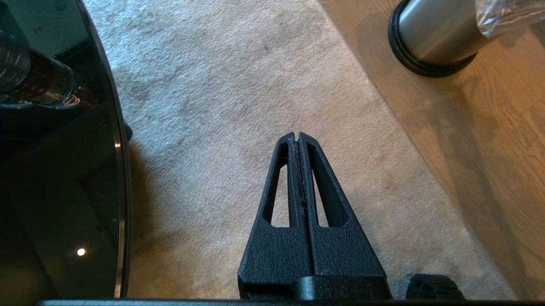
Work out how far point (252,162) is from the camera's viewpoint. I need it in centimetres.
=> 66.8 centimeters.
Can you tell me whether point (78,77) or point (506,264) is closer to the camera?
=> Point (78,77).
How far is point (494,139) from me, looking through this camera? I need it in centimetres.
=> 68.0 centimeters.
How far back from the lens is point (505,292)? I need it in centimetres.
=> 64.0 centimeters.
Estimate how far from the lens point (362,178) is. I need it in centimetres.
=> 66.6 centimeters.
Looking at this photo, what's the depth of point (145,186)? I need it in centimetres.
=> 66.0 centimeters.
